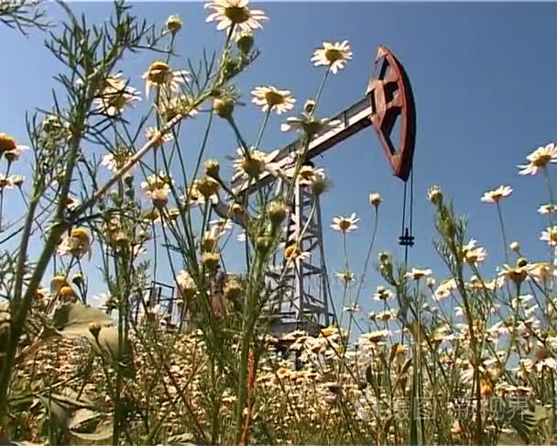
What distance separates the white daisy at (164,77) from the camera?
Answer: Roughly 23.6 in
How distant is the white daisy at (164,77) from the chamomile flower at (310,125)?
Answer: Roughly 3.6 in
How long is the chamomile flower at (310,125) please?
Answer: Roughly 1.4 in
